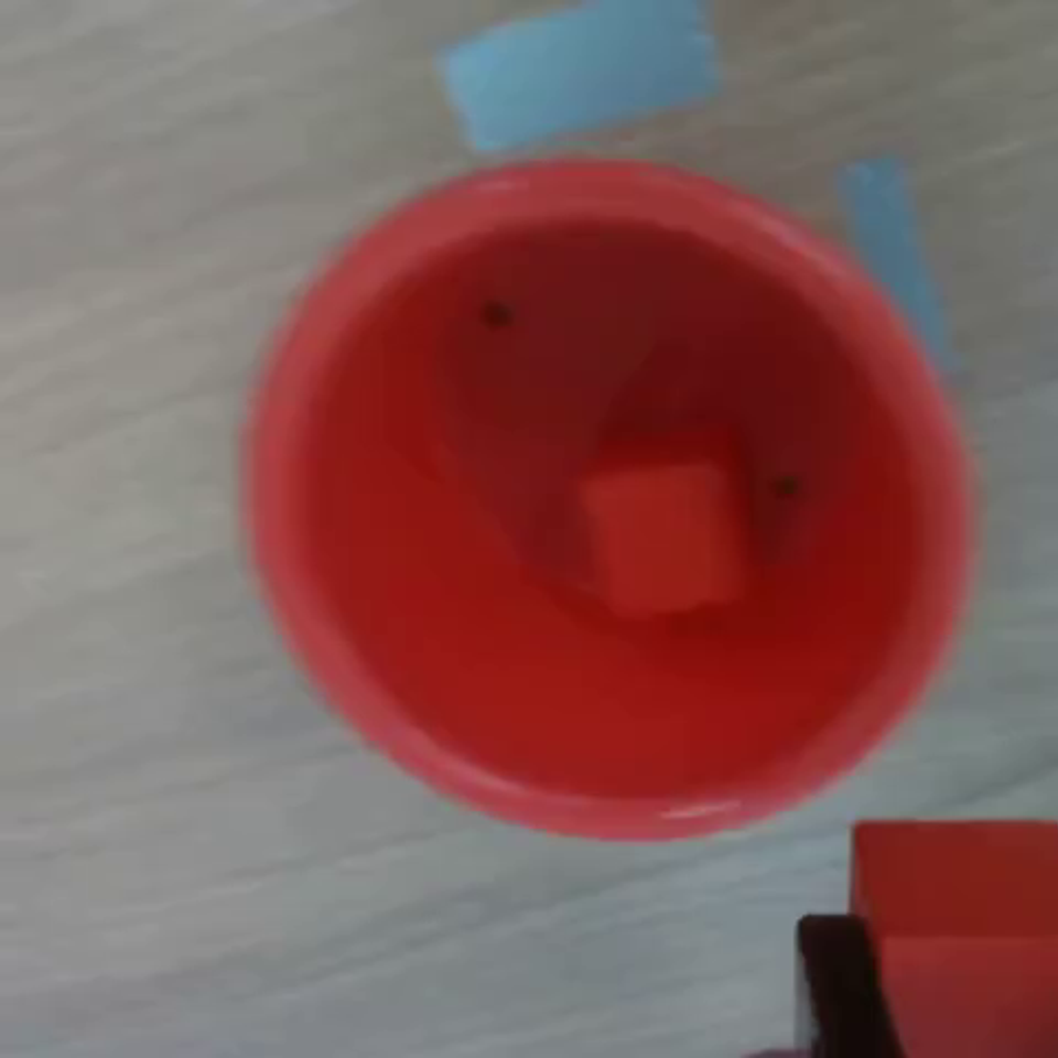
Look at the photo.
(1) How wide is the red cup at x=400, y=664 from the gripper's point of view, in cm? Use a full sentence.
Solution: The real width of the red cup at x=400, y=664 is roughly 9.4 cm.
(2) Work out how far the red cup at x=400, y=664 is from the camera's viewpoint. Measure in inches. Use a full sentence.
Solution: From the lens, the red cup at x=400, y=664 is about 7.7 in away.
